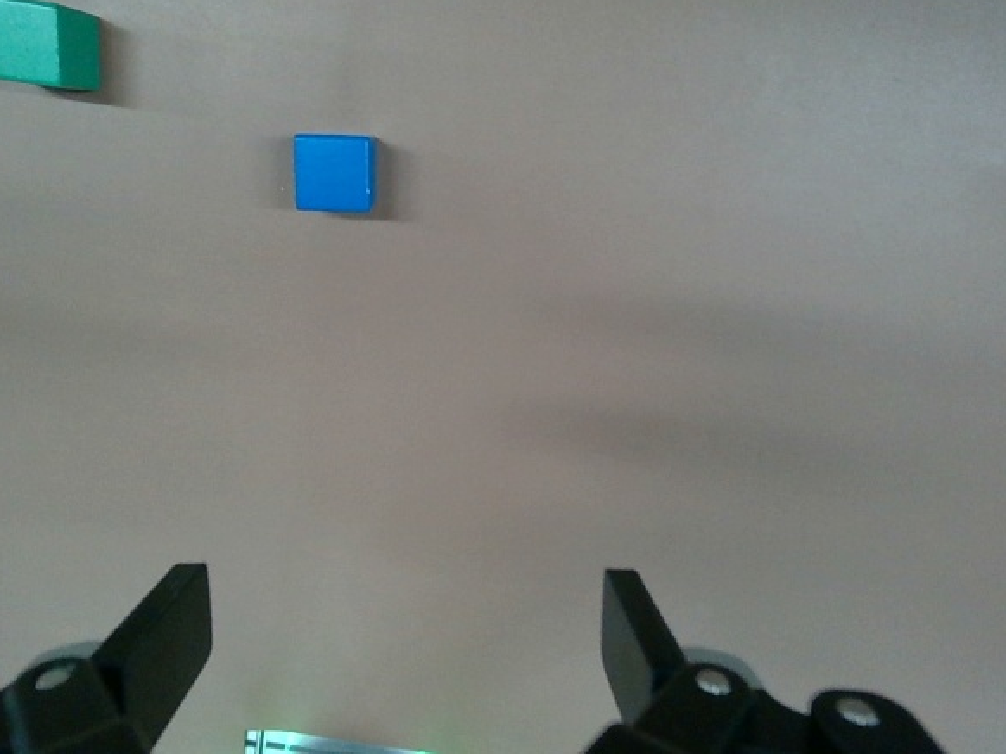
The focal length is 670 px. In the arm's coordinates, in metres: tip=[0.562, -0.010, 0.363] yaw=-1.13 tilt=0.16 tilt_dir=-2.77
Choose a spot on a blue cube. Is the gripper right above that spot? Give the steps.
Blue cube: pixel (336, 165)
Where the gripper would land: (443, 289)
Error right in the picture ≈ -0.070 m
Error up in the picture ≈ 0.094 m
Picture right, in the arm's axes = (cos(yaw), sin(yaw)) = (cos(-1.13), sin(-1.13)) = (0.427, -0.904)
Picture up, in the arm's axes = (-sin(yaw), cos(yaw)) = (0.904, 0.427)
Move = error right · picture right + error up · picture up = -0.070 · (0.427, -0.904) + 0.094 · (0.904, 0.427) = (0.055, 0.103) m
Target = tip + move = (0.562, -0.010) + (0.055, 0.103) = (0.617, 0.093) m
Distance to move = √(0.055² + 0.103²) = 0.117 m
Lined up (within 0.02 m)? 0.117 ≥ 0.02, so no
